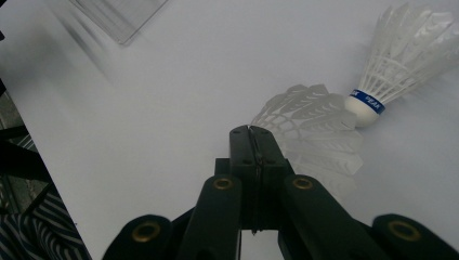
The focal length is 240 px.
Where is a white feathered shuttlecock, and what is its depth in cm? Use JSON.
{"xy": [415, 46], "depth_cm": 14.7}
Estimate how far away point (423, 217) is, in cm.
15.8
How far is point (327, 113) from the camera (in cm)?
13.8
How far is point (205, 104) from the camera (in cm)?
23.1
